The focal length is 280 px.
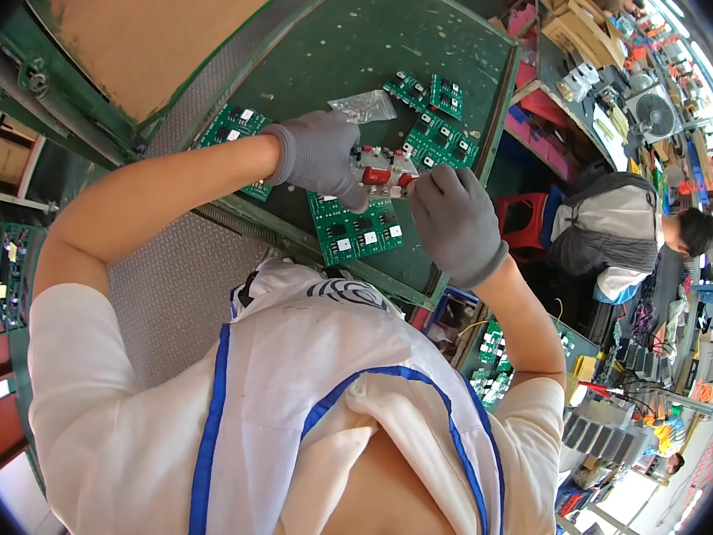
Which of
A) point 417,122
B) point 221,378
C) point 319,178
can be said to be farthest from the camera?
point 417,122

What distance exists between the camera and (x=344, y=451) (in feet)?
0.443

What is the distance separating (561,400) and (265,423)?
0.330 m

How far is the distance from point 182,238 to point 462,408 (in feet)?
4.640

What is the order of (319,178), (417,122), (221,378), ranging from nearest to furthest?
(221,378)
(319,178)
(417,122)

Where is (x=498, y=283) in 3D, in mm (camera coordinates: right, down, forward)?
(148, 16, 260)

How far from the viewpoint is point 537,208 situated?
1120 mm

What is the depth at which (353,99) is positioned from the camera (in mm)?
441

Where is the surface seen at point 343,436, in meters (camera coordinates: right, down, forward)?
(-0.007, 0.101, 0.144)

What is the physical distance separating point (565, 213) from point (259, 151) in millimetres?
1259

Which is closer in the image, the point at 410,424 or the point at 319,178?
the point at 410,424

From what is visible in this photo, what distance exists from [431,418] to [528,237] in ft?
4.170

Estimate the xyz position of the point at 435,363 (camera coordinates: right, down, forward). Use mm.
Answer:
(74, 89, 240)

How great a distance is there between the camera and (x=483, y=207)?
0.752 feet

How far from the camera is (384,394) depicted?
19.4cm

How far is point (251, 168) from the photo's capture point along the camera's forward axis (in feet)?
0.651

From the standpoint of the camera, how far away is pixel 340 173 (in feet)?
0.755

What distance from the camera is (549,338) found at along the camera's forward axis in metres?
0.270

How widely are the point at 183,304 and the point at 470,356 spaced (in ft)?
4.336

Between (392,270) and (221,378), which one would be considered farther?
(392,270)

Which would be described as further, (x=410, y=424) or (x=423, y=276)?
(x=423, y=276)

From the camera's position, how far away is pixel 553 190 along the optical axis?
3.406ft

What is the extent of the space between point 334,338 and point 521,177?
74.31 inches
